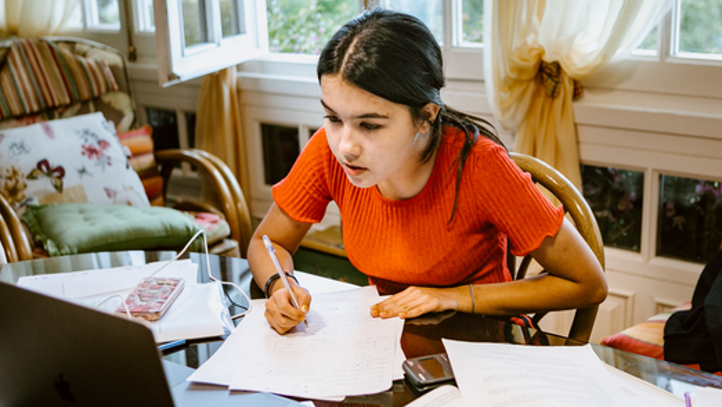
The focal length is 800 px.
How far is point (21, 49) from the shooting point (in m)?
2.90

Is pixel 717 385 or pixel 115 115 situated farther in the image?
pixel 115 115

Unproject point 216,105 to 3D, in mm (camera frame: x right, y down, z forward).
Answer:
(-565, -382, 3143)

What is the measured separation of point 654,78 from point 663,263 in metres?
0.55

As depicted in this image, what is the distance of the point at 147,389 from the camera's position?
720 millimetres

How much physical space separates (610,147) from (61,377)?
1.86 meters

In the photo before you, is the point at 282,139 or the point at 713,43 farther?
the point at 282,139

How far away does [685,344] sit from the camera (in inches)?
65.1

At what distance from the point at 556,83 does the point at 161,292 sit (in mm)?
1432

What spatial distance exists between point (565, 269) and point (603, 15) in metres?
1.15

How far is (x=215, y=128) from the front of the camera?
10.4 feet

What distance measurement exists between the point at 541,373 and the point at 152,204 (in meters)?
2.19

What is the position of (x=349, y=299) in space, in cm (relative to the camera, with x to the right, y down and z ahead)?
(-2, 16, 133)

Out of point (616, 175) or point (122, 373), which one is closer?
point (122, 373)

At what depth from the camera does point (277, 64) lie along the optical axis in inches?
124

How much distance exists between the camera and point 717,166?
2119 mm

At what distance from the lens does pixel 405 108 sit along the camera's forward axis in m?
1.31

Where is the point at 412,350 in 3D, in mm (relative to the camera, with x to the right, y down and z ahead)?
(74, 210, 1133)

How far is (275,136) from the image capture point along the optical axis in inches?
127

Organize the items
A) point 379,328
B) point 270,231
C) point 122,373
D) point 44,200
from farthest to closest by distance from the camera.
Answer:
1. point 44,200
2. point 270,231
3. point 379,328
4. point 122,373

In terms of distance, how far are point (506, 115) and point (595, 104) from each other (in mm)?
264

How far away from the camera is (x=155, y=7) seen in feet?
8.17

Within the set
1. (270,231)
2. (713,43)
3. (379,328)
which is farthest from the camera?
(713,43)
